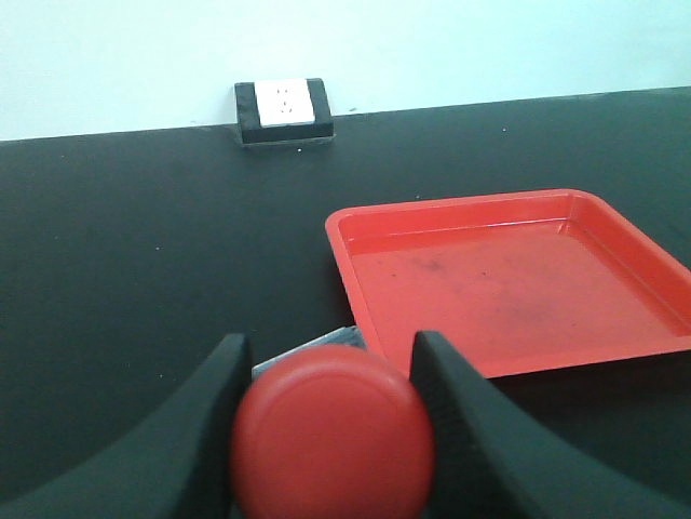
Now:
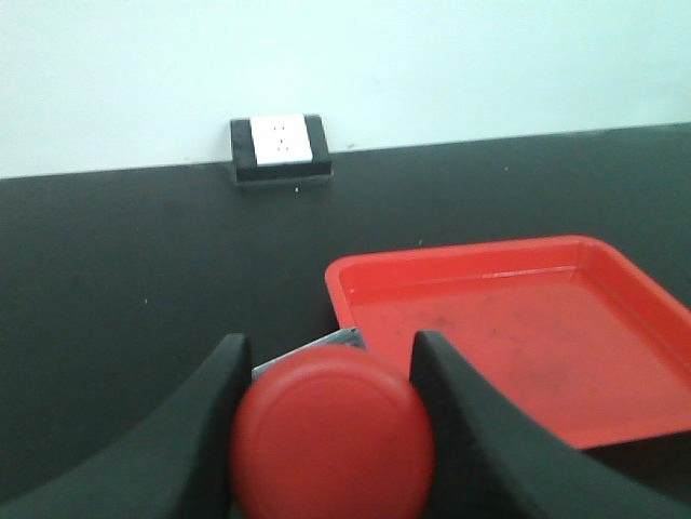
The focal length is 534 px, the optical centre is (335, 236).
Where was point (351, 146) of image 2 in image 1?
[353, 110]
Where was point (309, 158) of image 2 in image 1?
[311, 120]
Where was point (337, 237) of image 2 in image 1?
[338, 193]
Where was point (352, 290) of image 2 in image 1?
[351, 239]
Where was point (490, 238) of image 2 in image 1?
[485, 193]
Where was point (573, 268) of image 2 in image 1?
[563, 219]
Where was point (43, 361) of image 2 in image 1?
[63, 300]
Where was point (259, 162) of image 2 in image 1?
[263, 124]
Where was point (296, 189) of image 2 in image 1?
[299, 150]
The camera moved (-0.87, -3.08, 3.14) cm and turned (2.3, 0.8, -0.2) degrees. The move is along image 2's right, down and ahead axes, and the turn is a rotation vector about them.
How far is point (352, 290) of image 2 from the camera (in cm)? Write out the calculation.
In image 1: (351, 239)
Lens distortion: small
With the camera's turn undone = (351, 239) rotated by (-2.3, -0.8, 0.2) degrees = (344, 260)
Parallax in y = 260 - 290 = -30 px
Pixels from centre = 260 - 236 = 24 px
Depth = (focal length · move down - pixels from centre · move ahead) / parallax = (534 · (-3.08) - 24 · 3.14) / (-30) = (-1644.72 - 75.36) / (-30) = -1720.08 / (-30) = 57.3 cm
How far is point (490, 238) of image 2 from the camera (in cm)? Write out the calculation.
In image 1: (485, 193)
Lens distortion: small
With the camera's turn undone = (485, 193) rotated by (-2.3, -0.8, 0.2) degrees = (477, 215)
Parallax in y = 215 - 238 = -23 px
Pixels from centre = 215 - 236 = -21 px
Depth = (focal length · move down - pixels from centre · move ahead) / parallax = (534 · (-3.08) - (-21) · 3.14) / (-23) = (-1644.72 - (-65.94)) / (-23) = -1578.78 / (-23) = 68.6 cm
